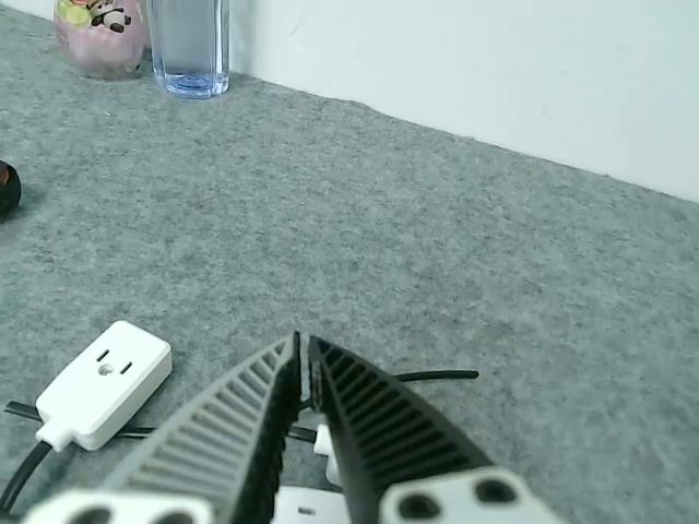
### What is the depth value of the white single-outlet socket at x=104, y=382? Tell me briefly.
Close to 20.9 cm.

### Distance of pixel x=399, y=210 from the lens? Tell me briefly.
That's 35.9 cm.

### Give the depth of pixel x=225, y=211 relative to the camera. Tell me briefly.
Maybe 32.9 cm.

